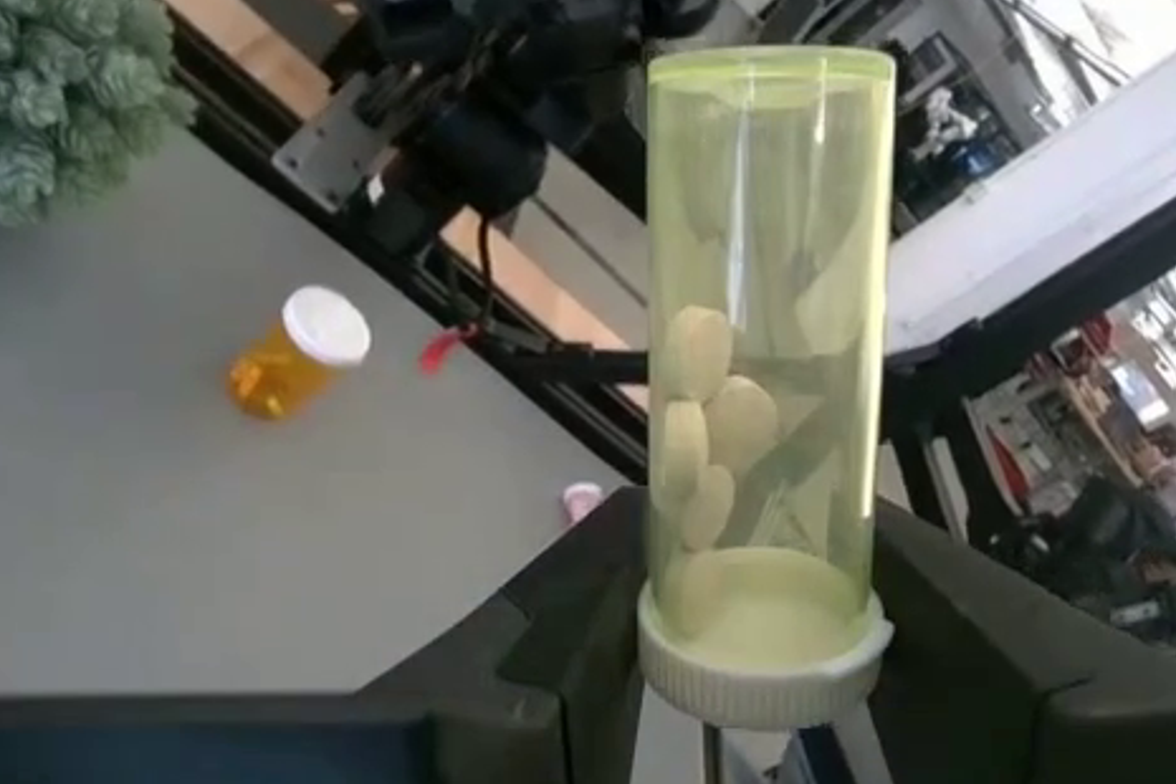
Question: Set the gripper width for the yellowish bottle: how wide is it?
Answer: ~0.9 inches.

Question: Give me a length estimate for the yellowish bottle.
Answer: ~2.5 inches.

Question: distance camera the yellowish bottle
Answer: ~3.0 inches.

